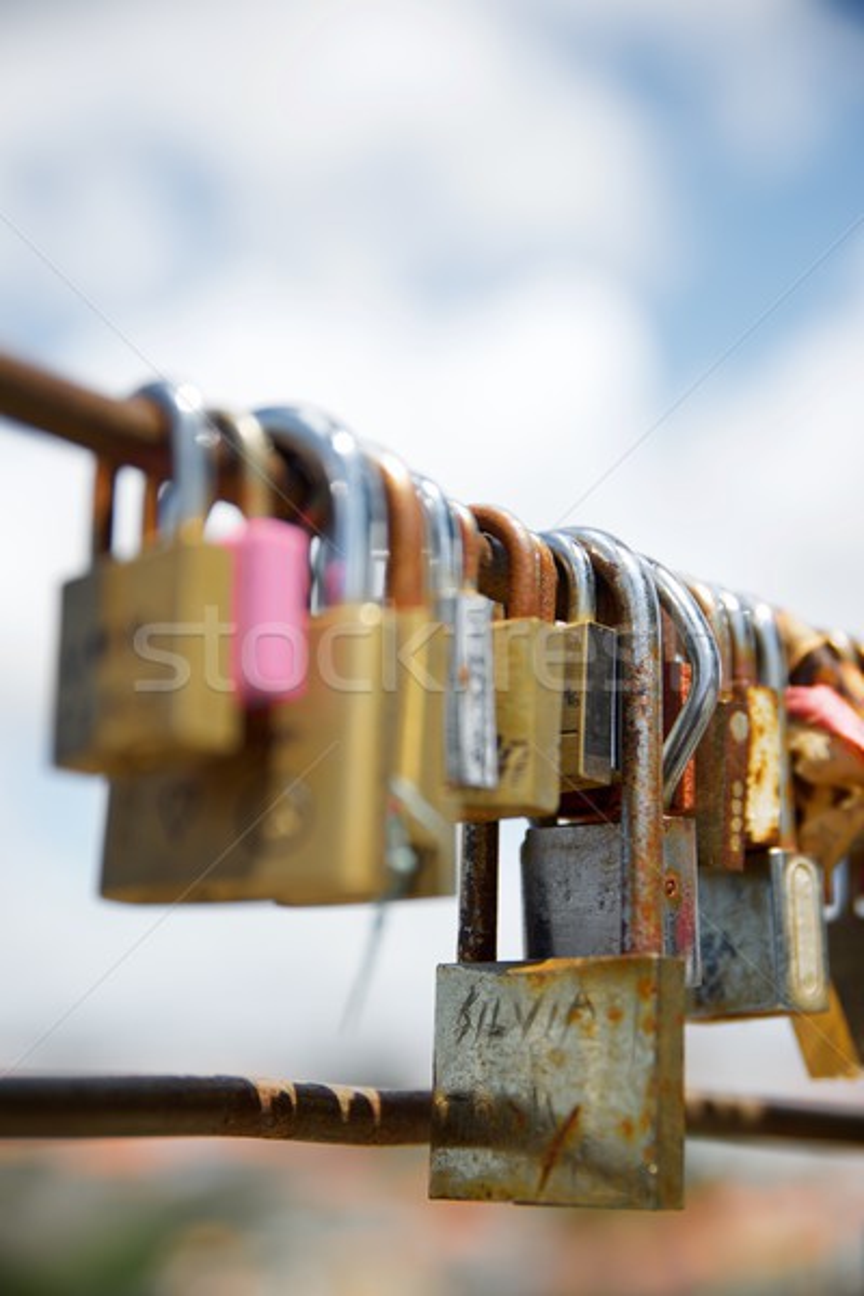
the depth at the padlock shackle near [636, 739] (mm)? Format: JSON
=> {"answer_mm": 507}
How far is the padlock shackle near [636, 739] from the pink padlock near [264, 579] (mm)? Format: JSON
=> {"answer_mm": 121}
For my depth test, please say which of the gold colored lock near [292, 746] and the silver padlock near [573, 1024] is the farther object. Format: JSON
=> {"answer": "silver padlock"}
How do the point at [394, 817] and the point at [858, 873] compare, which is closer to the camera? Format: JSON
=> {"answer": "point at [394, 817]"}
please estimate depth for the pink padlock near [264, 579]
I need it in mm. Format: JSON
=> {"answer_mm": 406}
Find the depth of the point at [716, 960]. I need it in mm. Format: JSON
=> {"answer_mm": 578}
